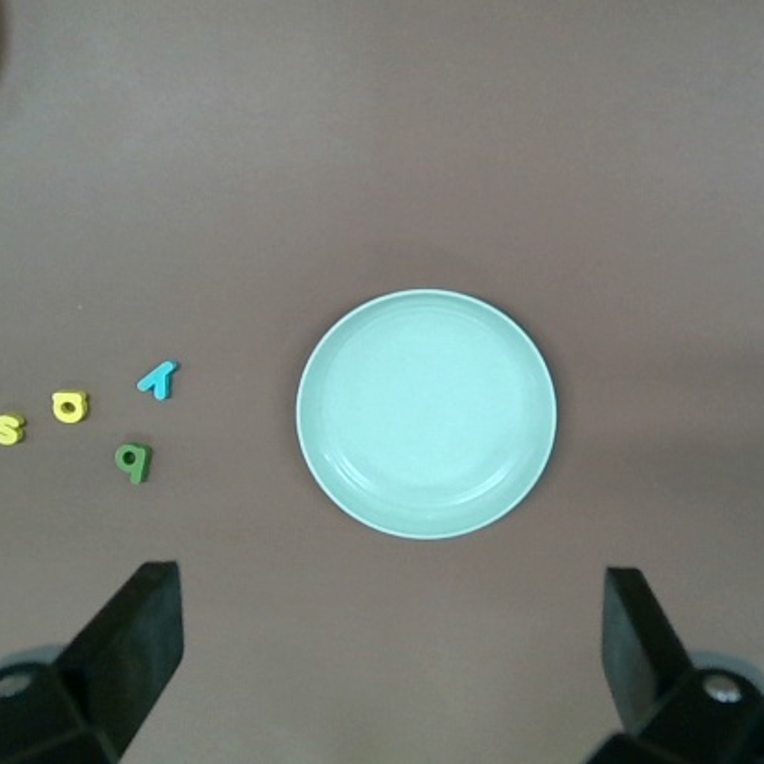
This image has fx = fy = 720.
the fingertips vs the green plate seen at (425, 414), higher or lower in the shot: lower
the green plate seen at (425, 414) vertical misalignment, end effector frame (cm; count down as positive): 5.9
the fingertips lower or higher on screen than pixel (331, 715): higher
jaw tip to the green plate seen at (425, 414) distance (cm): 40.3
